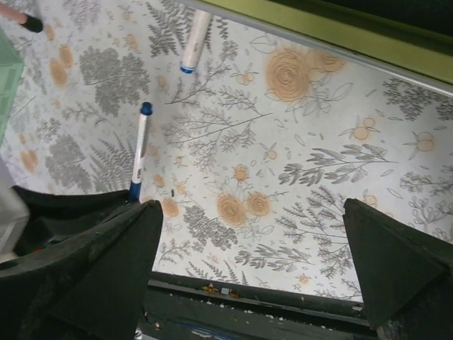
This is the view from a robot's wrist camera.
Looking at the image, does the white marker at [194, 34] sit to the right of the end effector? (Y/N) N
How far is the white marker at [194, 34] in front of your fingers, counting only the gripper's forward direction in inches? 7.7 inches
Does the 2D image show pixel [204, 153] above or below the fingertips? above
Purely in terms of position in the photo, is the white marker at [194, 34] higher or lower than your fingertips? higher
